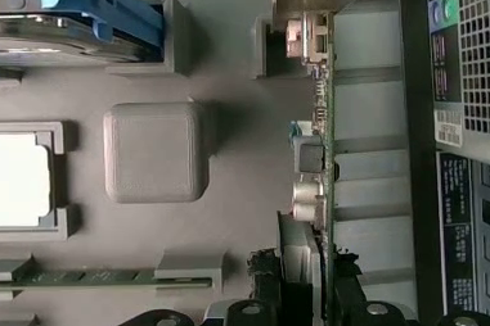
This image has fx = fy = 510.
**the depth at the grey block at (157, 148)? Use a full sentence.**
Seen from the camera, the grey block at (157, 148) lies at a depth of 5.7 inches.

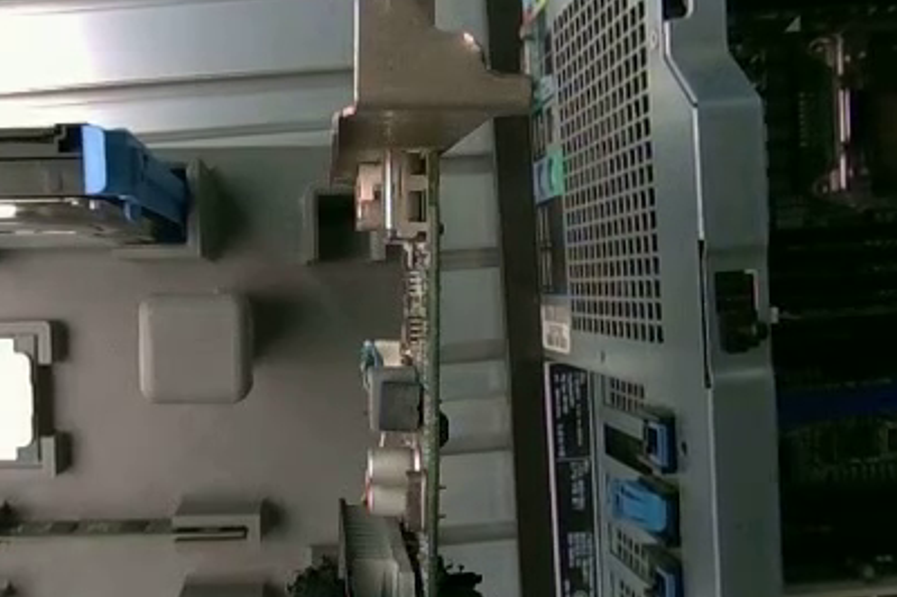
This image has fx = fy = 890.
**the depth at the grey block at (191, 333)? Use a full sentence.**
Seen from the camera, the grey block at (191, 333) lies at a depth of 9.1 inches.

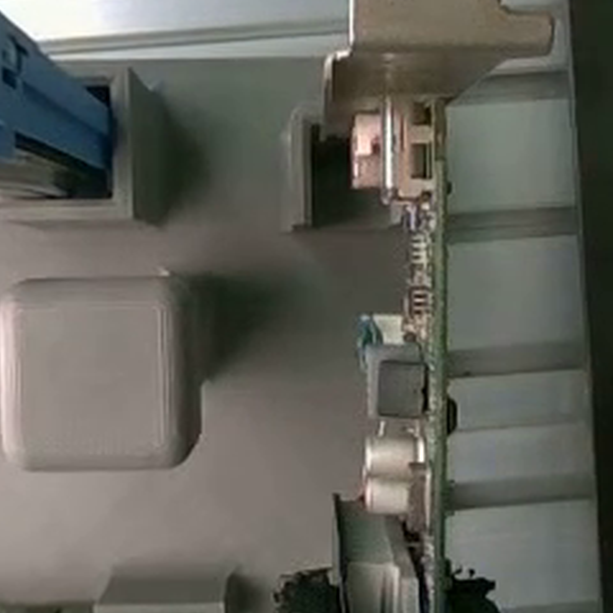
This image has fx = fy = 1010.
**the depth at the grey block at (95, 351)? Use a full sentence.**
Seen from the camera, the grey block at (95, 351) lies at a depth of 5.9 inches.

